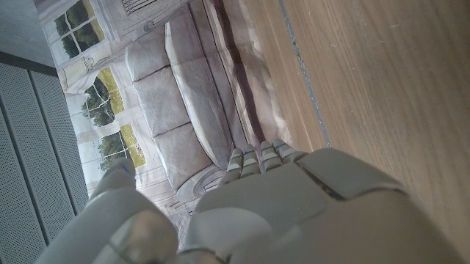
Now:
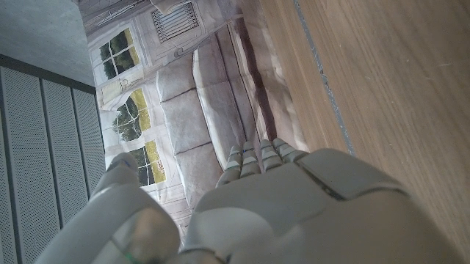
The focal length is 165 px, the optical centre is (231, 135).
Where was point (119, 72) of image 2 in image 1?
[82, 49]
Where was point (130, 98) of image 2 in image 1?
[98, 79]
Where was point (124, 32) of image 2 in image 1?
[82, 1]
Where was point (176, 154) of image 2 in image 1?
[155, 136]
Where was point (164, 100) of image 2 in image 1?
[136, 80]
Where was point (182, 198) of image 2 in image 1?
[164, 180]
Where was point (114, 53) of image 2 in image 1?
[73, 26]
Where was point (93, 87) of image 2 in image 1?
[54, 68]
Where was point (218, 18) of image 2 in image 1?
out of view
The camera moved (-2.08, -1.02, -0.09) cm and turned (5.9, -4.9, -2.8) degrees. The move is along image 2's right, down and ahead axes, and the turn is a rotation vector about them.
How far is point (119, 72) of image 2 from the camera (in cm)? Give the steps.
Same point in image 1: (82, 49)
Lens distortion: small, but non-square pixels can throw off triangulation
Depth by eye ≈ 75.6 cm
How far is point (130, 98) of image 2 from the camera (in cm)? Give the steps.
Same point in image 1: (98, 79)
Lens distortion: small
Without the rotation = (98, 79) rotated by (-5.9, 4.9, 2.8) degrees = (125, 95)
Disparity in x = 125 - 130 = -5 px, too small to triangulate
Depth by eye ≈ 65.5 cm
